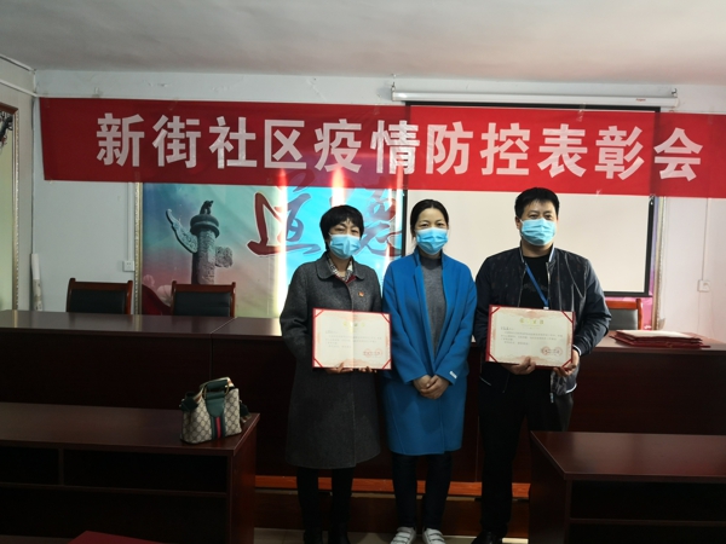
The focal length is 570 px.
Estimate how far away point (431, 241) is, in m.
2.587
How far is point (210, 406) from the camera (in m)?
1.906
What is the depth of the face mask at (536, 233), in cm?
260.0
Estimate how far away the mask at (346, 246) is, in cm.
258.0
